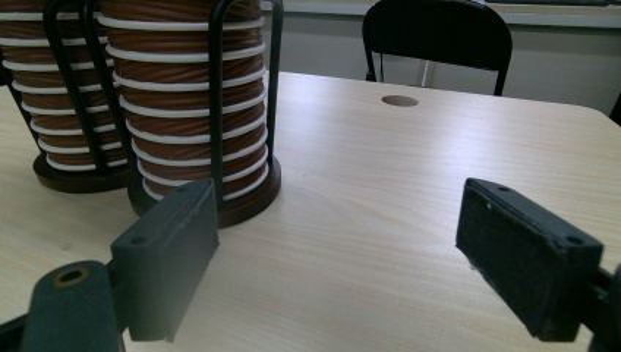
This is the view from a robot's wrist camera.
Estimate how far from the lens the spot at pixel (548, 31) is. Reply in plain English. -> 49.2 inches.
Depth-wise, the spot at pixel (51, 50) or the spot at pixel (421, 324): which comes first? Reply in plain English. -> the spot at pixel (421, 324)
How much distance lies between the spot at pixel (265, 33) and the spot at pixel (51, 50), point to point? Reply in plain English. -> Estimated: 65.8 inches.
what depth is the spot at pixel (265, 33) at
Reply in plain English. -> I'd say 67.4 inches.
Distance of the spot at pixel (421, 324) relative to the spot at pixel (188, 332)? Reply in plain English. -> About 4.2 inches apart.
How far is it from the spot at pixel (548, 31) over to the spot at pixel (605, 47)? Reply in plain English. -> They're about 8.1 inches apart.
